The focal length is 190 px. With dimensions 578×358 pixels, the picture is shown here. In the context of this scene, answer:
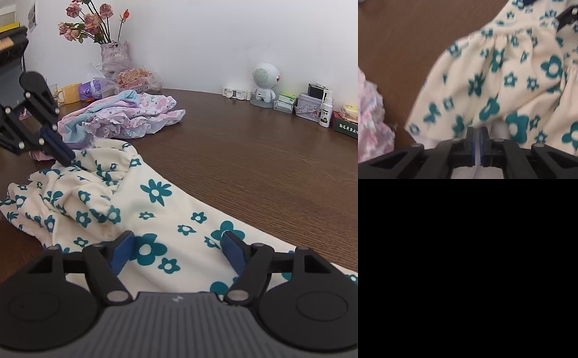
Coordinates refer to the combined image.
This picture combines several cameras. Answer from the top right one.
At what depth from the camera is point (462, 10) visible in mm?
293

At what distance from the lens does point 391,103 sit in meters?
0.226

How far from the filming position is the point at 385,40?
30.2 centimetres

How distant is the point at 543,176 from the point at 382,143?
154mm

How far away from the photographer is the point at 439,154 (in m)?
0.083

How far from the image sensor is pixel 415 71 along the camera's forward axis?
9.60 inches

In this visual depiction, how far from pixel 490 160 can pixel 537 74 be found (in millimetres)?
98

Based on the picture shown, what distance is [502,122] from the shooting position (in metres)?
0.166

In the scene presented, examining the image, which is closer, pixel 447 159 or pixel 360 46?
pixel 447 159

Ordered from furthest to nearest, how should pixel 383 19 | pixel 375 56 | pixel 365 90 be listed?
pixel 383 19
pixel 375 56
pixel 365 90

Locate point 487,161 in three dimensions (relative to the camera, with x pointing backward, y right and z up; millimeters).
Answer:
(-96, 10, -40)

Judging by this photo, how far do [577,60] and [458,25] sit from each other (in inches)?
7.09

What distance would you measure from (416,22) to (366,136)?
224 millimetres

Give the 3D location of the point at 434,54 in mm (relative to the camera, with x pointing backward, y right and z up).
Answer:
(-252, -47, 49)

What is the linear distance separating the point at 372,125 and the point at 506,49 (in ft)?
0.506

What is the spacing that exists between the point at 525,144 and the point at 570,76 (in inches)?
3.01

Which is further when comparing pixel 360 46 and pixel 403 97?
pixel 360 46

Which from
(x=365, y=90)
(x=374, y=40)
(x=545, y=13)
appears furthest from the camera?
(x=374, y=40)

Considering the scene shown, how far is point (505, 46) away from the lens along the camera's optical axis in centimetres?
19.0

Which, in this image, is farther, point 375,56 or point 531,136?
point 375,56

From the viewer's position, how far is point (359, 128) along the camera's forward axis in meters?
0.158

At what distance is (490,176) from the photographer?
155 mm

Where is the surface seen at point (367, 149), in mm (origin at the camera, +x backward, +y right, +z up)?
(-149, -96, -57)
